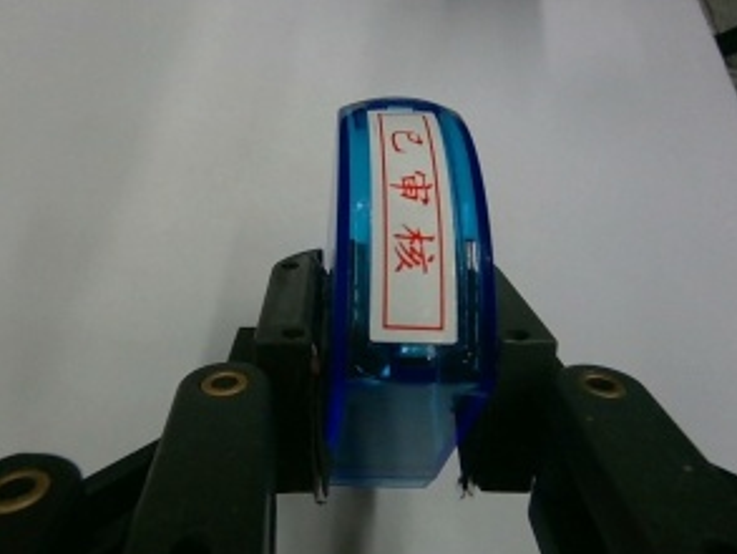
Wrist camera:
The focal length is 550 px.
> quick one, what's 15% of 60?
9
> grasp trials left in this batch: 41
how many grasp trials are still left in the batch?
There are 41 grasp trials left in the batch.
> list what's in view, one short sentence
A translucent blue stamp with a label, two black gripper jaws with their linkages, and a pale surface behind them.
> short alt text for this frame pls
Black gripper holding a blue stamp
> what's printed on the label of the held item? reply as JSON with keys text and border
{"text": "已审核", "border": "thin red rectangle"}
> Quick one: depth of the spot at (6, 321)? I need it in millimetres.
approx. 129 mm
